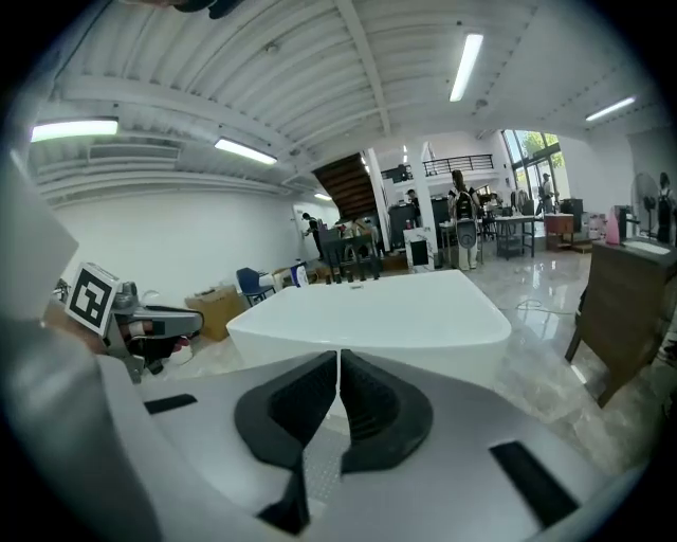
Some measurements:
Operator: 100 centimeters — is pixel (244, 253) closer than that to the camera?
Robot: no
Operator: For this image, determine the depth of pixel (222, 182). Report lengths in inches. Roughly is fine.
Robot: about 92 inches
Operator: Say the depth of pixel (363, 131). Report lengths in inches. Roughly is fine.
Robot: about 102 inches
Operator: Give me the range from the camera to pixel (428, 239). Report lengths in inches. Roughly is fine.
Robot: about 98 inches
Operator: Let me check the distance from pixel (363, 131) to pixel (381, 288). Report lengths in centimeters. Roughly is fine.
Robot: about 334 centimeters
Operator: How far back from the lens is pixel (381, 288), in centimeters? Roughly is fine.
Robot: about 100 centimeters
